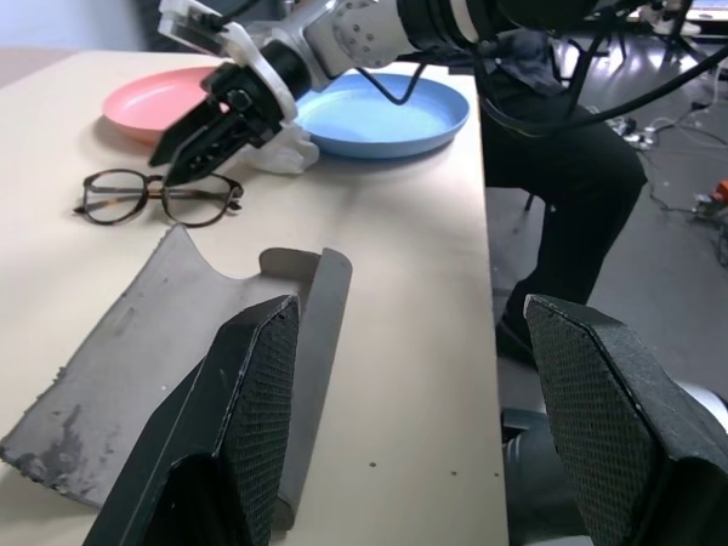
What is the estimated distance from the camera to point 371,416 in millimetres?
239

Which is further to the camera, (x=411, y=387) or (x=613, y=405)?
(x=411, y=387)

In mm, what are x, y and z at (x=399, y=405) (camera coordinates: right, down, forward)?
(18, 67, 243)

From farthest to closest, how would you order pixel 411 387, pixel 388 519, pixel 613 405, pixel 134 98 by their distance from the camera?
pixel 134 98 → pixel 411 387 → pixel 388 519 → pixel 613 405

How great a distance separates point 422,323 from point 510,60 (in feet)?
3.038

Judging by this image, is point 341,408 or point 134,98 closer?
point 341,408

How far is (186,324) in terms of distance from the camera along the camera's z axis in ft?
0.932

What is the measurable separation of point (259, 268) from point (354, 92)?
331 mm

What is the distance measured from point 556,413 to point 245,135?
1.114ft

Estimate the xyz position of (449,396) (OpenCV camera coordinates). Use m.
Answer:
(0.044, 0.064, 0.248)

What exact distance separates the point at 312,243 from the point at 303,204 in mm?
55

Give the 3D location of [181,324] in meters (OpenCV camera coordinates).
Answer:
(-0.107, 0.030, 0.284)

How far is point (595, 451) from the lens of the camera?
0.238 feet

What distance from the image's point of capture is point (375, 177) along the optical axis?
0.431 m

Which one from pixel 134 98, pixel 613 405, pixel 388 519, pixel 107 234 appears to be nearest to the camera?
pixel 613 405

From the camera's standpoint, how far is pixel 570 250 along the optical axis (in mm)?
975

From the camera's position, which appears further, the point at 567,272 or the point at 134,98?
the point at 567,272

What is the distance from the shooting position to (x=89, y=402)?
0.723 ft

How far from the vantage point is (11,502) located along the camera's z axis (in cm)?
20.3

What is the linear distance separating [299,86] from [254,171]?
93 mm

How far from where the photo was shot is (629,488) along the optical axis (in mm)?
64

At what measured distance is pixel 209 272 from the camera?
0.316 meters

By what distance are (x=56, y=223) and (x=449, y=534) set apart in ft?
1.187
